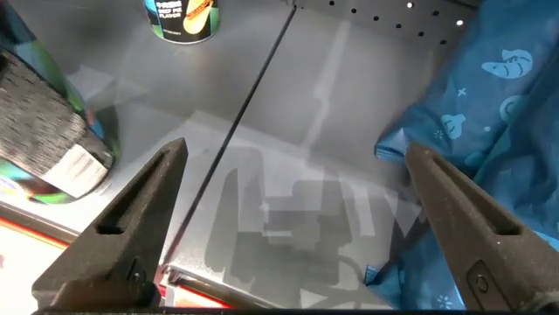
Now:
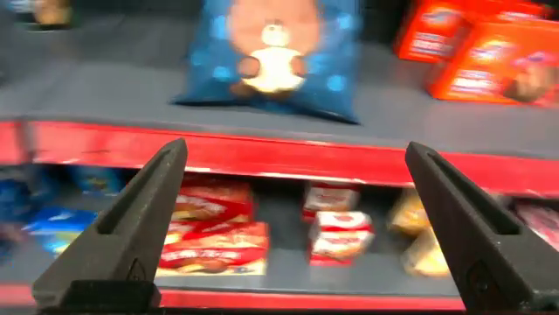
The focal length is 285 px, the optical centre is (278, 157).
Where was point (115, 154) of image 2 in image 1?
out of view
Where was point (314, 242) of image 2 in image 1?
out of view
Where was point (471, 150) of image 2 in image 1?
out of view
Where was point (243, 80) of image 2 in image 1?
out of view
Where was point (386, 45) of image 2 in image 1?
out of view
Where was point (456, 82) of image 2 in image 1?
out of view
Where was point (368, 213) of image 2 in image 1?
hidden
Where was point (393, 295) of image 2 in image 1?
out of view
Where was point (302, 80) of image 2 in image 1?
out of view
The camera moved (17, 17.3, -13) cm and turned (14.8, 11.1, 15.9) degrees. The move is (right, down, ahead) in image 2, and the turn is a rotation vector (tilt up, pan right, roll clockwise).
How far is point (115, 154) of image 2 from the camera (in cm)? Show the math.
In image 1: out of view, so can't triangulate
Depth ≈ 28.2 cm
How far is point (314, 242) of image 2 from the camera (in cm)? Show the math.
In image 1: out of view, so can't triangulate
Depth ≈ 60.5 cm
